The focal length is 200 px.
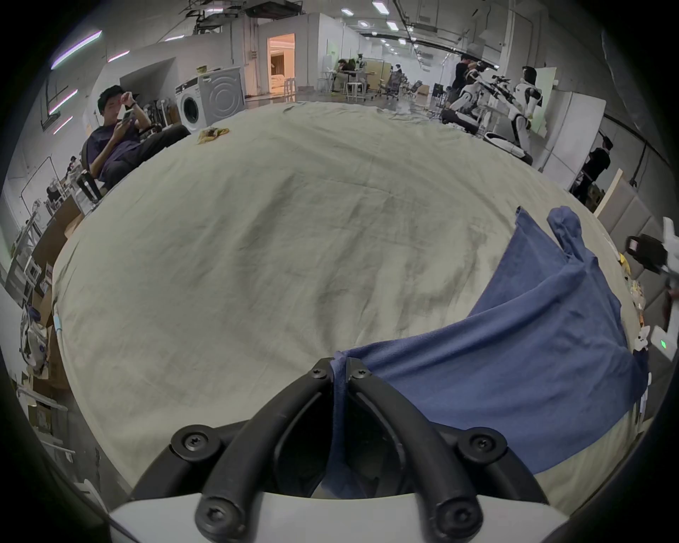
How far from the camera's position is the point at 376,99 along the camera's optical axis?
375.5 centimetres

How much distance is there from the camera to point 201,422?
8.4cm

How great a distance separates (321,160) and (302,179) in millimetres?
66

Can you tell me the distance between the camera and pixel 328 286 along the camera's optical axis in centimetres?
14.9

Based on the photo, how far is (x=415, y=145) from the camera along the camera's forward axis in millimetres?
363

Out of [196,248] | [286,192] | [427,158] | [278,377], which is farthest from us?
[427,158]

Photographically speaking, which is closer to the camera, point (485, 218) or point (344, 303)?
point (344, 303)

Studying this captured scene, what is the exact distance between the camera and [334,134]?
14.23 inches

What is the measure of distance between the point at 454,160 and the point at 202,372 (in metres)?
0.51

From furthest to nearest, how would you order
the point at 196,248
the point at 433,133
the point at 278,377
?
the point at 433,133, the point at 196,248, the point at 278,377

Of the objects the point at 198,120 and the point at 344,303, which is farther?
the point at 198,120

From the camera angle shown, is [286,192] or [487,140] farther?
[487,140]

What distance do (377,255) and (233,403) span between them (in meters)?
0.15

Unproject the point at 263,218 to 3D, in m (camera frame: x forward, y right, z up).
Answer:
(0.191, -0.077, 0.055)

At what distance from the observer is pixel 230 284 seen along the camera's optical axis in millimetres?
145

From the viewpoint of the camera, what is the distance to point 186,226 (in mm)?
186

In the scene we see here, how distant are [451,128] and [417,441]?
3.016ft

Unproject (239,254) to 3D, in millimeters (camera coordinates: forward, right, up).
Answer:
(163, -88, 16)

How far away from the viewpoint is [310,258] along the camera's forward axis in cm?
16.3

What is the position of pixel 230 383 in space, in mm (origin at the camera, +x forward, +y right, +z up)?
(103, -69, -70)

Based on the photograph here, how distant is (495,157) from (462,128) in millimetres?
2810

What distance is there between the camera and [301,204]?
0.21 m

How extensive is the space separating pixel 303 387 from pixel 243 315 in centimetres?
7.8
